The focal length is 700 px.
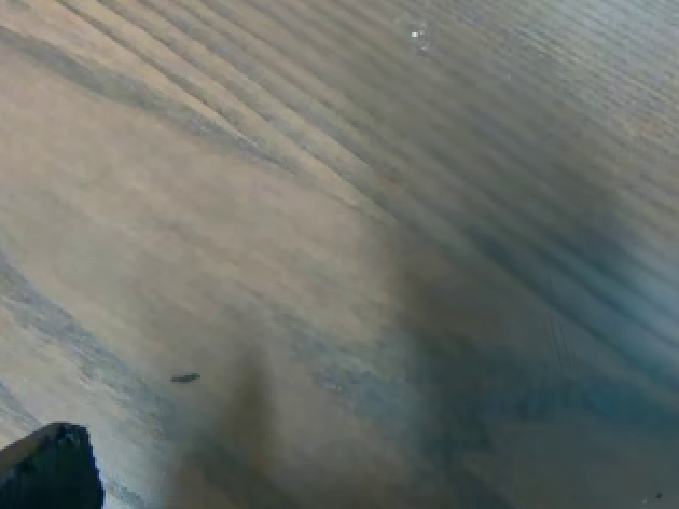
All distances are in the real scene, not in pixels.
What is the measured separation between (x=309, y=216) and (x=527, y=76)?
0.265 feet

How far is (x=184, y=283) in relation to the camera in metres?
0.181

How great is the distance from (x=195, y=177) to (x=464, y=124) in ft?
0.254

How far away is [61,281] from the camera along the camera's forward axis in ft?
0.593

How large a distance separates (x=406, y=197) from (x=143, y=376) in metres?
0.080

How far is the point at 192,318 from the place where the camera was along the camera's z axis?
178 mm

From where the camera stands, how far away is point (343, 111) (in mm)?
200

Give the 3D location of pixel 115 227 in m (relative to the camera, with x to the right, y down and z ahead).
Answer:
(-0.057, -0.007, 0.186)

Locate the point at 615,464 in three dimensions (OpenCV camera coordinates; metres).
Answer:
(0.068, 0.051, 0.168)

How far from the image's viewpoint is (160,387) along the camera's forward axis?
17.2cm

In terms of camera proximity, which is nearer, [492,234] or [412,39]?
[492,234]

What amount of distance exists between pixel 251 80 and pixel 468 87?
0.064m

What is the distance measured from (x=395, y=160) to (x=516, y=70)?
0.165 feet

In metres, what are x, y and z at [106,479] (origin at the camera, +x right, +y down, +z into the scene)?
(-0.051, 0.050, 0.165)

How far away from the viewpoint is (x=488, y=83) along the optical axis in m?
0.206

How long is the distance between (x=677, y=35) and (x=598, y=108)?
1.73 inches

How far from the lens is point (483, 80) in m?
0.206

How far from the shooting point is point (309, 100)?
20.2cm

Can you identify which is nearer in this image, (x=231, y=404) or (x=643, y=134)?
(x=231, y=404)

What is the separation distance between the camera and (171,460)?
0.547 ft

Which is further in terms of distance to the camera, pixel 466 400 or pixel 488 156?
pixel 488 156
